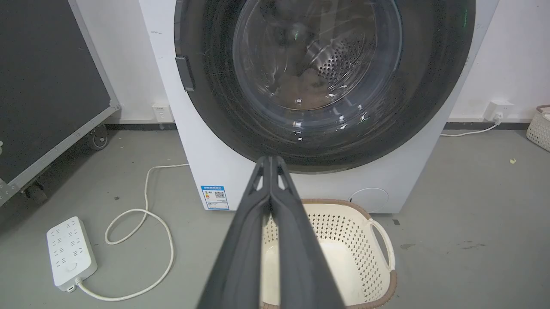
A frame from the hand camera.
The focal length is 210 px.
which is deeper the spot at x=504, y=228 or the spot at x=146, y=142 spot at x=146, y=142
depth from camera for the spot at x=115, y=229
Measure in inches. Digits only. 26.3
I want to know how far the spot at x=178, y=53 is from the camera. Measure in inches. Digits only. 14.4
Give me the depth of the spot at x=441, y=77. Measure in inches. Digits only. 13.8
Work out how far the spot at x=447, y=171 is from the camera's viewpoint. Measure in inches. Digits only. 32.5
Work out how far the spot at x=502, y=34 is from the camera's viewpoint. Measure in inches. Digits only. 31.5
